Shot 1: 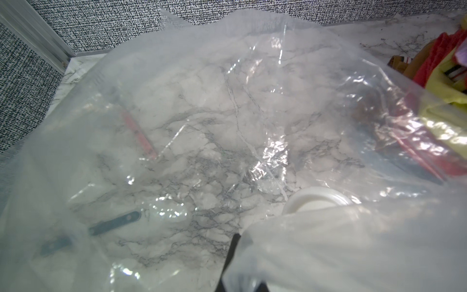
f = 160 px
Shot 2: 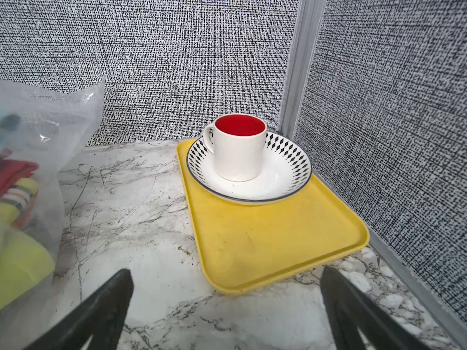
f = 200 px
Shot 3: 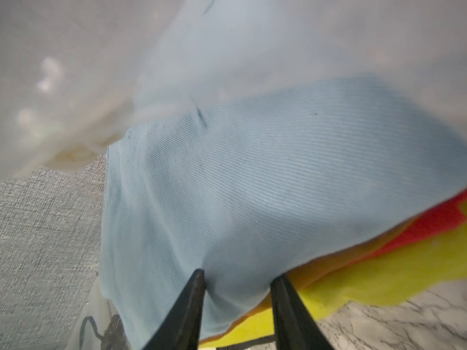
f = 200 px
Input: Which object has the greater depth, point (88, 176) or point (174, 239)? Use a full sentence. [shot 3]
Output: Of point (88, 176) and point (174, 239), the more remote from the camera is point (88, 176).
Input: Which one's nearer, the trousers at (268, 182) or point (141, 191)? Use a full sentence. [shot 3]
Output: Measured from the camera, the closer of the trousers at (268, 182) and point (141, 191) is the trousers at (268, 182).
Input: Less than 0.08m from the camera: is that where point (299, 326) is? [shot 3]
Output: yes
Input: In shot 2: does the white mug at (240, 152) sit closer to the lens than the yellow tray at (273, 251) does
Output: no
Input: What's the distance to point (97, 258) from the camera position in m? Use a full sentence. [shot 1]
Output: From where the picture was taken, point (97, 258) is about 0.197m away.
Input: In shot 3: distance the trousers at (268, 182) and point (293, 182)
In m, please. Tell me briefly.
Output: Going straight from the trousers at (268, 182) to point (293, 182) covers 0.010m.
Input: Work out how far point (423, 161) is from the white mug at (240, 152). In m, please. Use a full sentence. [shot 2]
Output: Measured point to point, point (423, 161) and the white mug at (240, 152) are 0.246m apart.
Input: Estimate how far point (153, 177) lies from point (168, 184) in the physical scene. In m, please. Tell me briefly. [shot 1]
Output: distance from point (168, 184) to point (153, 177) is roughly 0.025m
